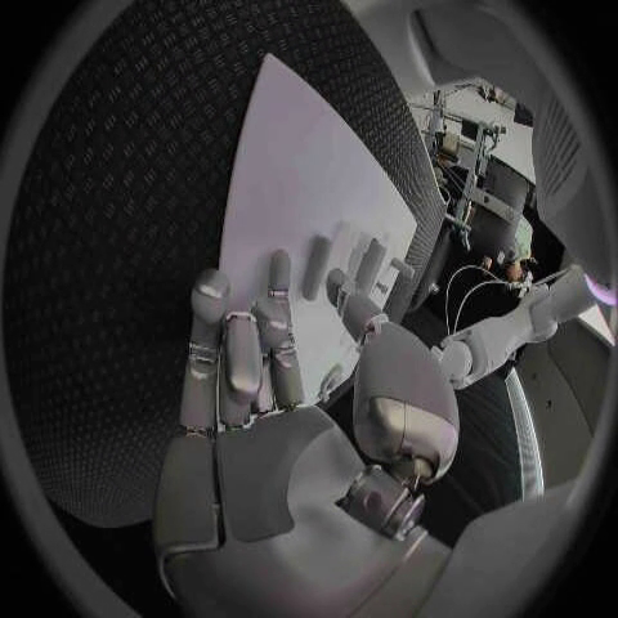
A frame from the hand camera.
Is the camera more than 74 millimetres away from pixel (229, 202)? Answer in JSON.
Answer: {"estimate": true}
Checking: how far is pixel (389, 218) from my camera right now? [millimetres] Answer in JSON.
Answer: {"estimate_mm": 223}
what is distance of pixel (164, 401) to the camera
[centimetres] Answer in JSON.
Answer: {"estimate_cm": 12.0}
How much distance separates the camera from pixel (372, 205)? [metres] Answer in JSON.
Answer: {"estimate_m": 0.184}
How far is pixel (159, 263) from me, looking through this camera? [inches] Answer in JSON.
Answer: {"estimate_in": 3.2}
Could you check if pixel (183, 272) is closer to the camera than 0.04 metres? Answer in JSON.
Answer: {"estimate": false}
